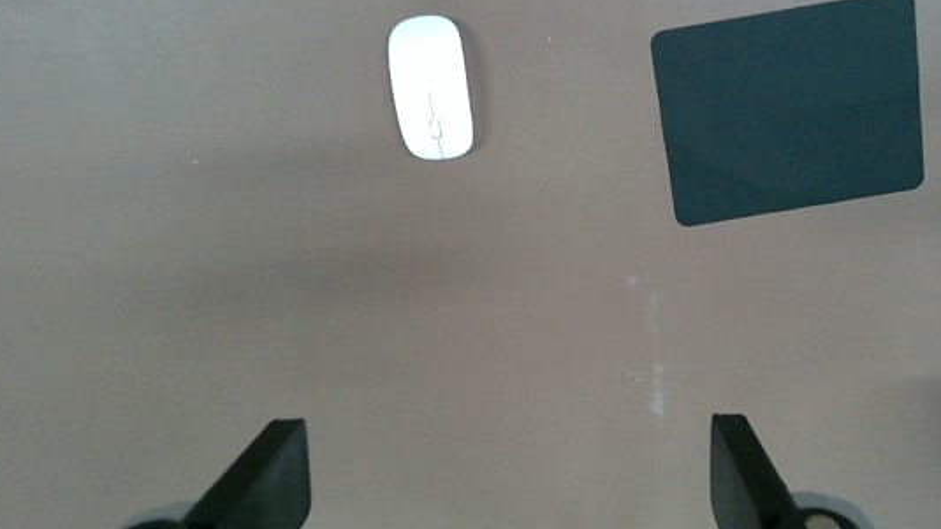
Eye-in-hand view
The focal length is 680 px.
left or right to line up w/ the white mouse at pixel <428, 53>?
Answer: left
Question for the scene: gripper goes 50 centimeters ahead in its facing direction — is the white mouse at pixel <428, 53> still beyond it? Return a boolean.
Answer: false
